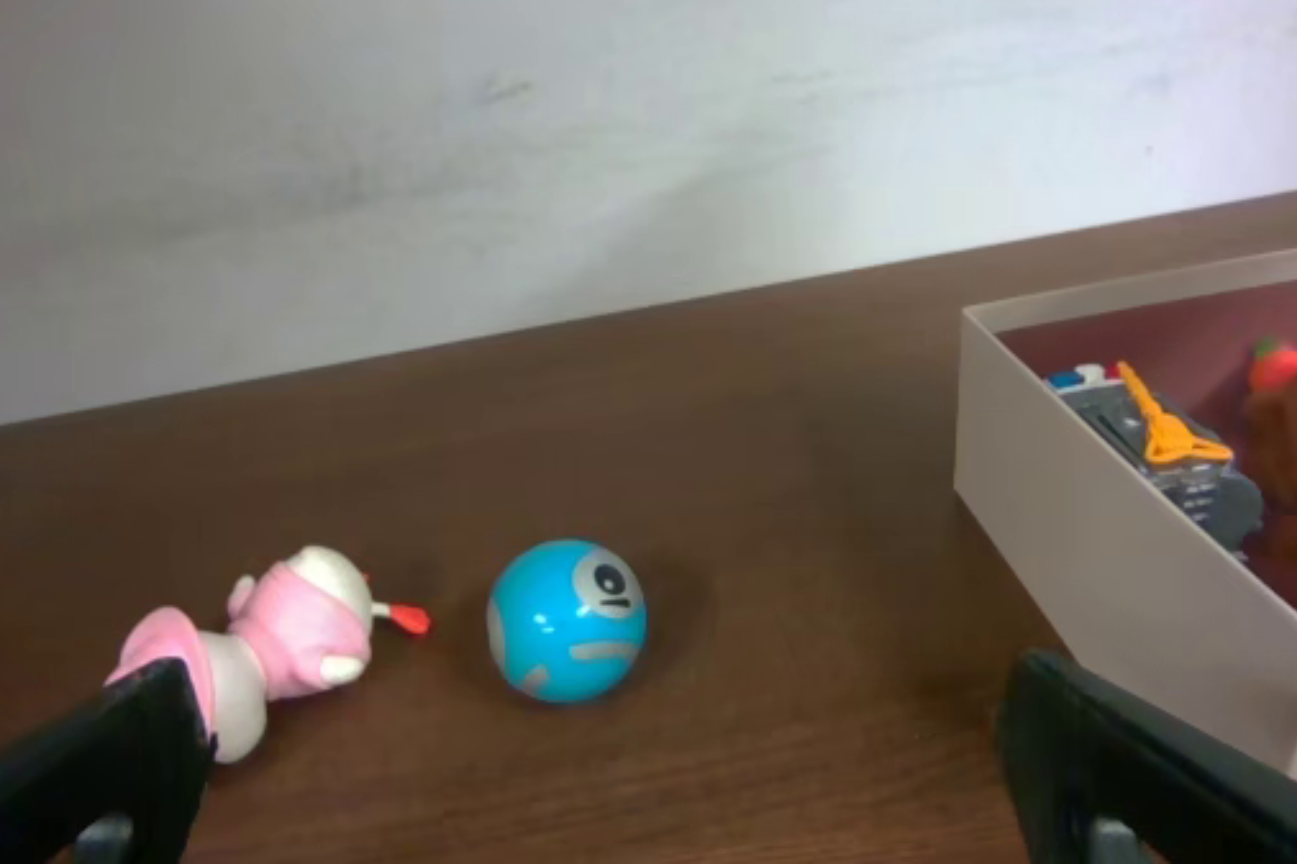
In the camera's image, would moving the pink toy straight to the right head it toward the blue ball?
yes
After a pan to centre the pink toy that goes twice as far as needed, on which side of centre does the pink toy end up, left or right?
right
